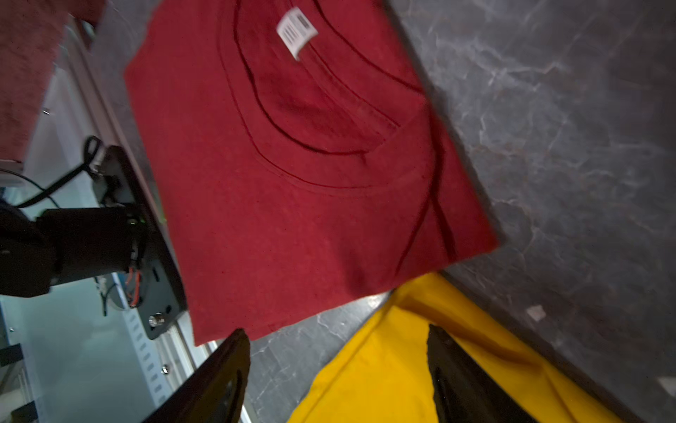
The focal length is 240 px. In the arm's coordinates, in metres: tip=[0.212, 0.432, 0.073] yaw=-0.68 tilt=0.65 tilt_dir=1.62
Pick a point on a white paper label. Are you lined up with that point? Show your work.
White paper label: at (296, 30)
Spot straight below the gripper: (378, 294)
Offset right in the image ~ -0.049 m
Offset up in the image ~ 0.158 m
Image right, in the arm's axes = (cos(yaw), sin(yaw)) = (cos(-0.68), sin(-0.68)) = (0.778, -0.629)
Image up, in the arm's axes = (-sin(yaw), cos(yaw)) = (0.629, 0.778)
Move = offset right * image right + offset up * image up = -0.049 * (0.778, -0.629) + 0.158 * (0.629, 0.778) = (0.061, 0.154) m
Goal = tip + move = (0.212, 0.432) + (0.061, 0.154) = (0.273, 0.586) m
Distance to move = sqrt(0.061**2 + 0.154**2) = 0.166 m
Lined up (within 0.02 m)? 0.166 >= 0.02, so no
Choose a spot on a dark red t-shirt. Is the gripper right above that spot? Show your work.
Dark red t-shirt: at (320, 201)
Spot straight below the gripper: (378, 294)
Offset right in the image ~ -0.033 m
Offset up in the image ~ 0.054 m
Image right, in the arm's axes = (cos(yaw), sin(yaw)) = (cos(-0.68), sin(-0.68)) = (0.778, -0.629)
Image up, in the arm's axes = (-sin(yaw), cos(yaw)) = (0.629, 0.778)
Move = offset right * image right + offset up * image up = -0.033 * (0.778, -0.629) + 0.054 * (0.629, 0.778) = (0.008, 0.063) m
Goal = tip + move = (0.212, 0.432) + (0.008, 0.063) = (0.220, 0.495) m
Distance to move = sqrt(0.008**2 + 0.063**2) = 0.064 m
Lined up (within 0.02 m)? 0.064 >= 0.02, so no
